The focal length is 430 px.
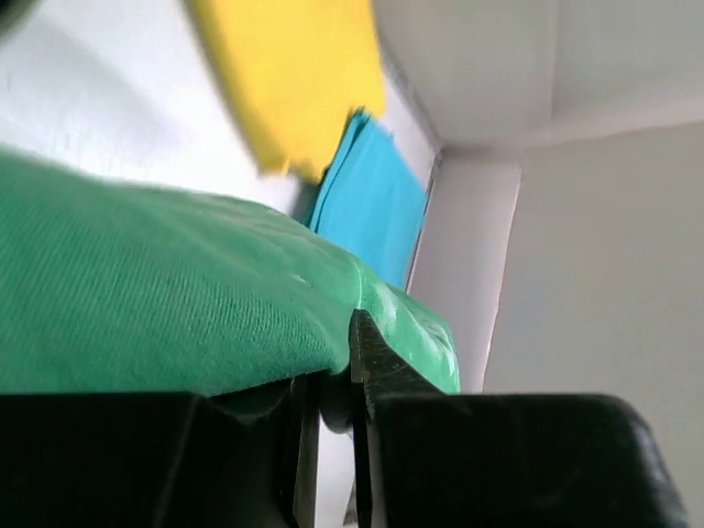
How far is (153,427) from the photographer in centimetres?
3.2

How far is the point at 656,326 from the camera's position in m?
0.65

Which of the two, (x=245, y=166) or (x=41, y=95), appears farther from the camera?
(x=245, y=166)

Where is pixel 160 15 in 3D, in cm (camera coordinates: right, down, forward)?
(-17.5, -22.8, 38.2)

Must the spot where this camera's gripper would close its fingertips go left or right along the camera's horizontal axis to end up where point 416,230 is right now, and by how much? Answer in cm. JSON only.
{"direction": "right", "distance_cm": 11.2}

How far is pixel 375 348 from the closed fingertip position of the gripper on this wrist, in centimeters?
4.6

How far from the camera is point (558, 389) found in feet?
2.27

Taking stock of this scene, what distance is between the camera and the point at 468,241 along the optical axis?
856 millimetres

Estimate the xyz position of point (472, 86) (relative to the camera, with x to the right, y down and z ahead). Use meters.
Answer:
(0.204, -0.319, 0.744)

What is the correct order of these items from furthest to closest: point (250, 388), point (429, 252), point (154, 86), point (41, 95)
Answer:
point (429, 252)
point (154, 86)
point (41, 95)
point (250, 388)

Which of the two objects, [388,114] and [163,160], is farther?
[388,114]

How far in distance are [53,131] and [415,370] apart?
14.00 inches

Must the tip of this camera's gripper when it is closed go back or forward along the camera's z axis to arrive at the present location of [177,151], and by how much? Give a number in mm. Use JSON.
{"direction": "forward", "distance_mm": 257}

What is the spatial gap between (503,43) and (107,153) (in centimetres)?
58.0

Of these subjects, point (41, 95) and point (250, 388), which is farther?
point (41, 95)

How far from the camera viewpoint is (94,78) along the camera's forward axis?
34.0cm

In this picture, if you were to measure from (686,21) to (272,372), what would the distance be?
750 mm

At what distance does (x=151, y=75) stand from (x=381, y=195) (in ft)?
1.13

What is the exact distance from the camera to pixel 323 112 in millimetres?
531

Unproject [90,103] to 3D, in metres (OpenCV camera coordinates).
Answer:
(-0.211, -0.133, 0.340)

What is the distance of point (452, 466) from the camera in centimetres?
3.0

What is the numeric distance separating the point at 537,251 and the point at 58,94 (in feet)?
2.39

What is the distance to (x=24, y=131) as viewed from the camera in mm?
306

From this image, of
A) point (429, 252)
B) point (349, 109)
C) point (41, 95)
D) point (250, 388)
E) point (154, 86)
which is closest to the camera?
point (250, 388)

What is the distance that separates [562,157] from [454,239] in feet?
0.82

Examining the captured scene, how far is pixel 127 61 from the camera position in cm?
36.1

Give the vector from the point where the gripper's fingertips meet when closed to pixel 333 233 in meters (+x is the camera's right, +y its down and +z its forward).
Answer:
(-0.022, -0.063, 0.410)
